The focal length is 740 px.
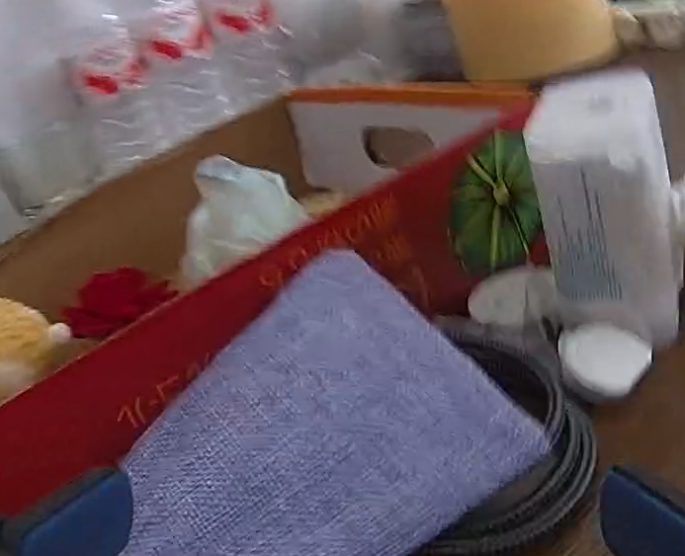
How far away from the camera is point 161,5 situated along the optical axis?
1.852ft

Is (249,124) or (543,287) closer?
(543,287)

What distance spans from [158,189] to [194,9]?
20.9 cm

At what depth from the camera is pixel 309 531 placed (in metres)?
0.176

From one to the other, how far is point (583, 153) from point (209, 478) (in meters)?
0.144

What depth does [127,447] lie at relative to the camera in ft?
0.751

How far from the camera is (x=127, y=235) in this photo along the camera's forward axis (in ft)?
1.440

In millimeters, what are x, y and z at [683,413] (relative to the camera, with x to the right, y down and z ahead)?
(104, 41, 207)

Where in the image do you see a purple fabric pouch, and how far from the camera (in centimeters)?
(312,448), 19.1 centimeters

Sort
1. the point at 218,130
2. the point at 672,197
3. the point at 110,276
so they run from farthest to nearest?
the point at 218,130 > the point at 110,276 > the point at 672,197

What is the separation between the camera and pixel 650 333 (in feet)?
0.774

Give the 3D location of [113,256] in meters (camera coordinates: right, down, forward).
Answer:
(-0.140, -0.013, 0.436)

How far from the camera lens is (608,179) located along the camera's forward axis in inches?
8.48

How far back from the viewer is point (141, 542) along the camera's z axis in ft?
0.588

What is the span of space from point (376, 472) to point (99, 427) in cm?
9.3

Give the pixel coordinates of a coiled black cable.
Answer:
(530, 478)

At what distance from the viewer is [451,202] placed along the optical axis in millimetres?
283

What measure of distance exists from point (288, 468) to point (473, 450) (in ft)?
0.161

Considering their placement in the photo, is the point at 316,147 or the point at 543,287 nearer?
the point at 543,287
